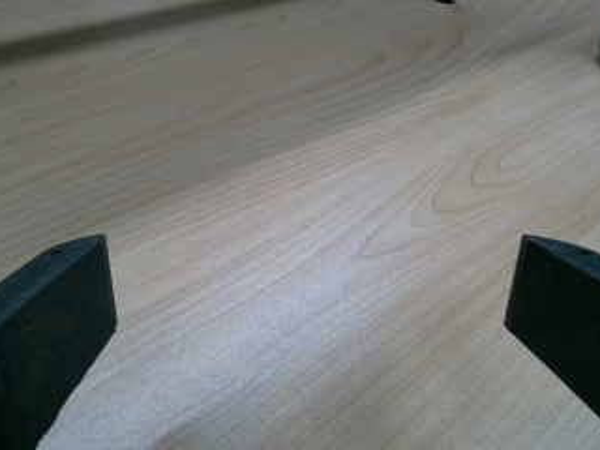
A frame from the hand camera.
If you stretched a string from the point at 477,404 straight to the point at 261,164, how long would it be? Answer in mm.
171
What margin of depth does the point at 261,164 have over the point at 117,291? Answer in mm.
80
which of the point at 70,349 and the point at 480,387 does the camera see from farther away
point at 480,387
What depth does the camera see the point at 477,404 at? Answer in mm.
161
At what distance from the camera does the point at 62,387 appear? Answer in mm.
72
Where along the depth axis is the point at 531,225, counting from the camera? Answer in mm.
240
